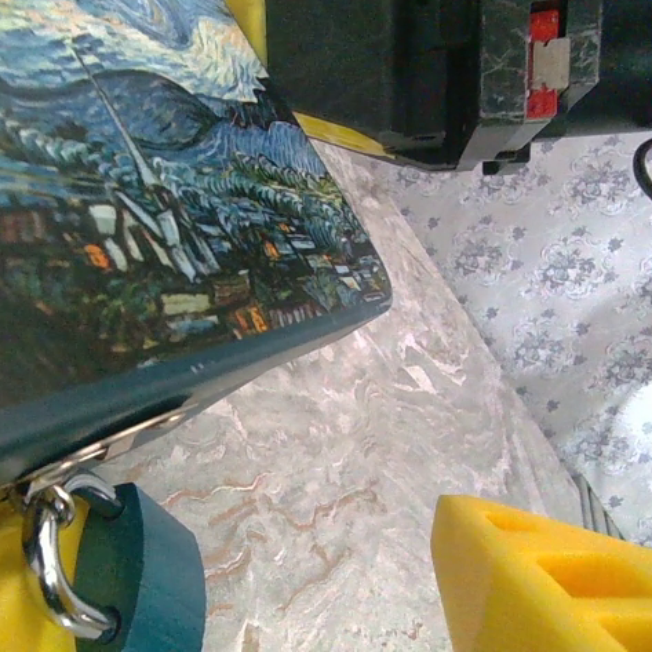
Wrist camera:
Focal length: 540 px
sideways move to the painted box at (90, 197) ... left: 1.8 cm
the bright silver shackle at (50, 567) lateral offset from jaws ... left: 2.6 cm
